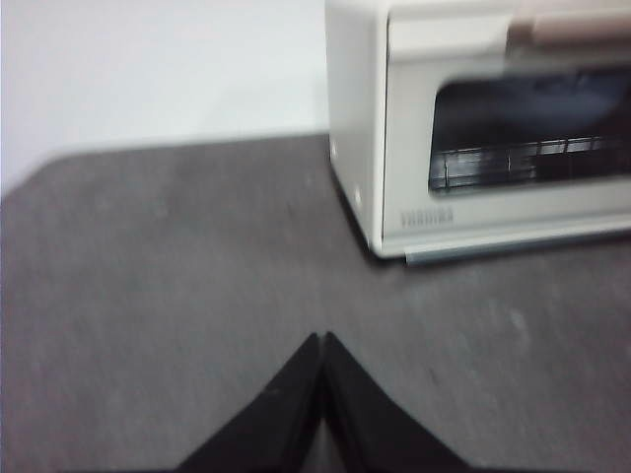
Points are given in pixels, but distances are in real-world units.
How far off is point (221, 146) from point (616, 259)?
530 mm

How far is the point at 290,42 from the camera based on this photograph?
2.103 feet

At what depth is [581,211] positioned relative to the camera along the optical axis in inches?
14.15

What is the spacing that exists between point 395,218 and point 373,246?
30 mm

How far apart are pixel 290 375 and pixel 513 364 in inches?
9.23

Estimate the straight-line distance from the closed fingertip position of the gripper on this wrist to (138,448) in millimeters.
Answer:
181

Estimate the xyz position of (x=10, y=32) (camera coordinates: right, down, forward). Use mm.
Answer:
(-413, -271, 588)

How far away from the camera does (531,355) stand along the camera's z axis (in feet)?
0.96

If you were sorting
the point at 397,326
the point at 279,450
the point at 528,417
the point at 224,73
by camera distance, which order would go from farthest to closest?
the point at 224,73 → the point at 397,326 → the point at 528,417 → the point at 279,450

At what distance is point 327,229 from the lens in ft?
1.47

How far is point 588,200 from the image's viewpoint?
1.166 feet

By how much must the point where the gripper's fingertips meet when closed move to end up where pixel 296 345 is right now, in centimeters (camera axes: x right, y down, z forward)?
(-1.9, 4.5, 18.5)

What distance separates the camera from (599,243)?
40.1cm

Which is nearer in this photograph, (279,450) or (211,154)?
(279,450)

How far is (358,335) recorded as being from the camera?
1.030ft

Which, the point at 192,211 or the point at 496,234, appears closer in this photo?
the point at 496,234

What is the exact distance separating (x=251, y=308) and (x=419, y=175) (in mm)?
161

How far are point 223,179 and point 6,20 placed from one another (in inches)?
14.04

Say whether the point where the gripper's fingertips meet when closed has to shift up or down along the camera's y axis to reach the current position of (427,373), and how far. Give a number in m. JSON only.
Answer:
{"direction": "down", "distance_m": 0.056}

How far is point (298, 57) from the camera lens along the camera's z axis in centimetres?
65.2

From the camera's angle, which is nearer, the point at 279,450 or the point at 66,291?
the point at 279,450

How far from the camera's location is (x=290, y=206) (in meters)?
0.49

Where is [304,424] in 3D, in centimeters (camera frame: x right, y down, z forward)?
(-0.4, 3.8, 9.0)

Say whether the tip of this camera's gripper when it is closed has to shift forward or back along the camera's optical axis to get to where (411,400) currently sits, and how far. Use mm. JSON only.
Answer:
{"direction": "forward", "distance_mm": 142}

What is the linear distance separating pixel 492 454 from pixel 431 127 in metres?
0.20

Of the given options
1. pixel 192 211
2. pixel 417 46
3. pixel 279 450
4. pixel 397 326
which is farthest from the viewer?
pixel 192 211

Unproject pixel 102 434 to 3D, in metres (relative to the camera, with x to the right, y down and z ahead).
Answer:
(-0.125, 0.112, 0.255)
